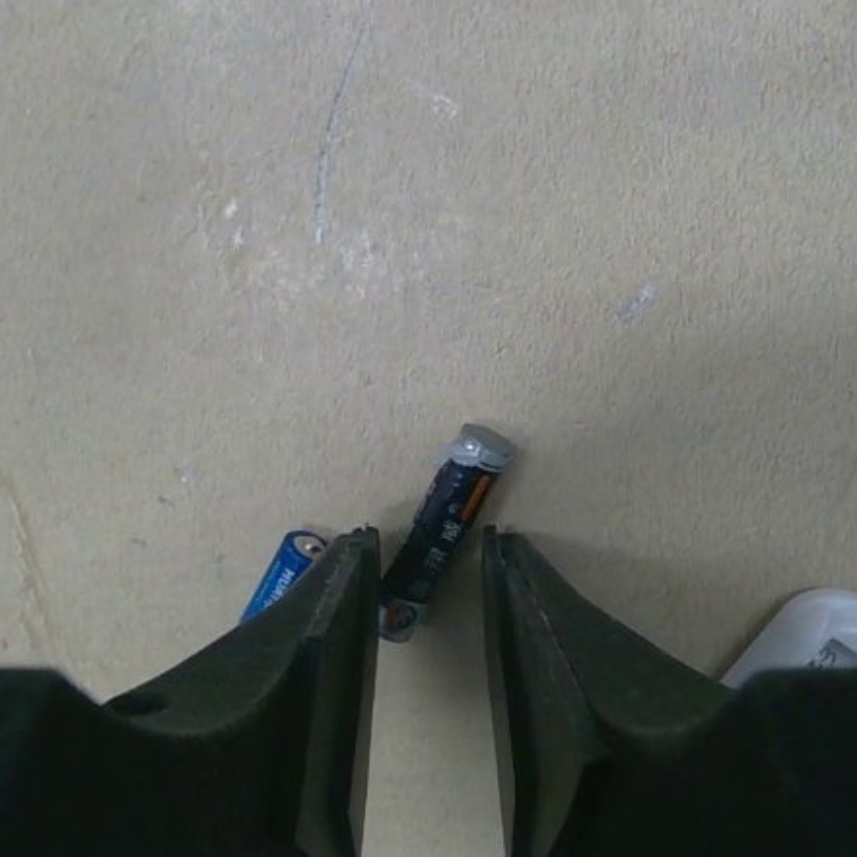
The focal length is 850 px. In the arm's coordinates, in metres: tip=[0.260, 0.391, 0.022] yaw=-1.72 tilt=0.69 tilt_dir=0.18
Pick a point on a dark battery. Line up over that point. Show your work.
Dark battery: at (480, 453)
Spot straight below the gripper: (433, 550)
Error right in the picture ≈ 0.008 m
Error up in the picture ≈ 0.018 m
Picture right, in the arm's axes = (cos(yaw), sin(yaw)) = (cos(-1.72), sin(-1.72)) = (-0.149, -0.989)
Picture up, in the arm's axes = (-sin(yaw), cos(yaw)) = (0.989, -0.149)
Move = error right * picture right + error up * picture up = 0.008 * (-0.149, -0.989) + 0.018 * (0.989, -0.149) = (0.017, -0.011) m
Target = tip + move = (0.260, 0.391) + (0.017, -0.011) = (0.277, 0.380) m
Length of the move = sqrt(0.017^2 + (-0.011)^2) = 0.02025 m
Lined up before moving (within 0.02 m)? 0.02025 >= 0.02, so no
